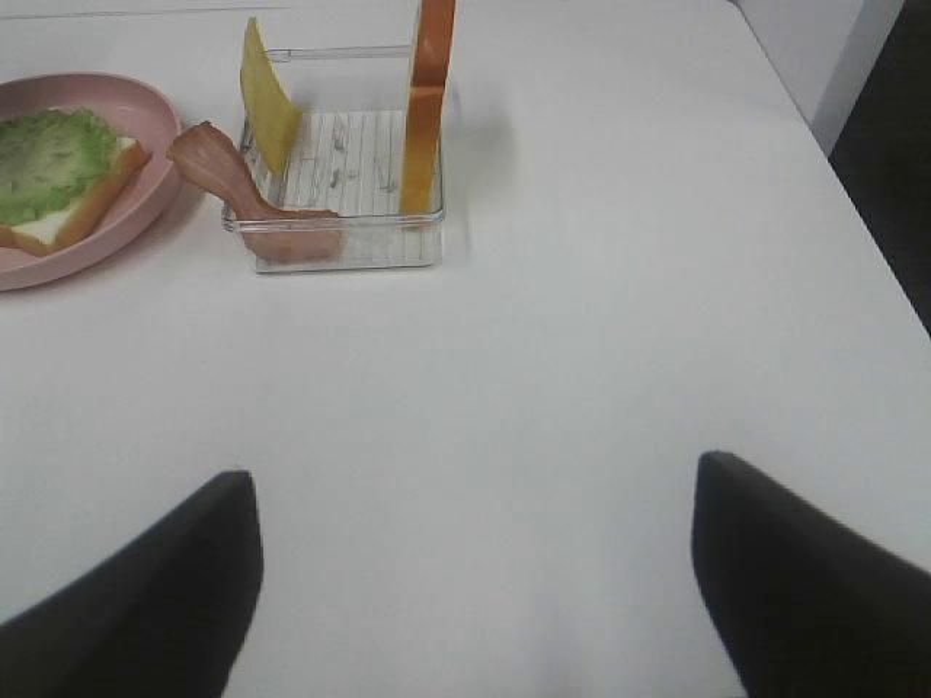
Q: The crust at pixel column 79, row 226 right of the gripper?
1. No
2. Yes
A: 1. No
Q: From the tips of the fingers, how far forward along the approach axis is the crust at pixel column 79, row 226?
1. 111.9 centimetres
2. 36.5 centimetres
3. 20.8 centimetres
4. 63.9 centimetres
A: 2. 36.5 centimetres
